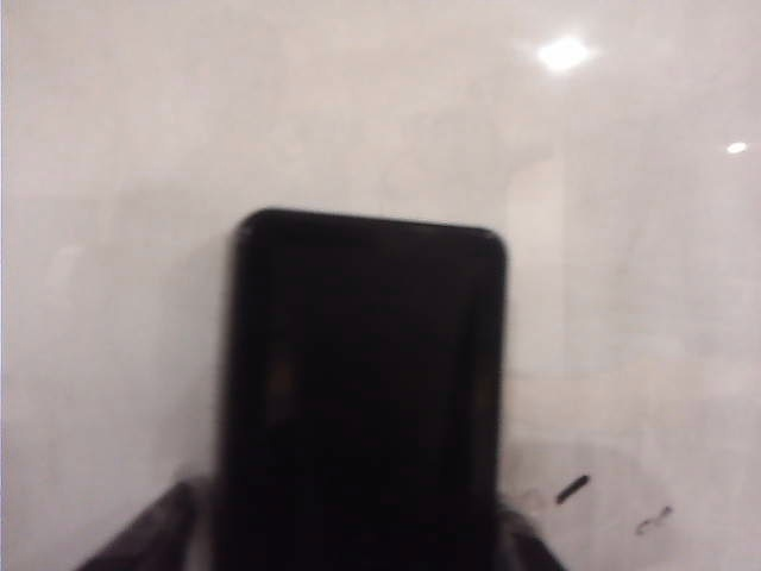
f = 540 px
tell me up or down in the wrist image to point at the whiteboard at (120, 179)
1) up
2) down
1
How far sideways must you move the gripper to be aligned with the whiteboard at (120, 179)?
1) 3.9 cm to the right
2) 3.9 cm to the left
2
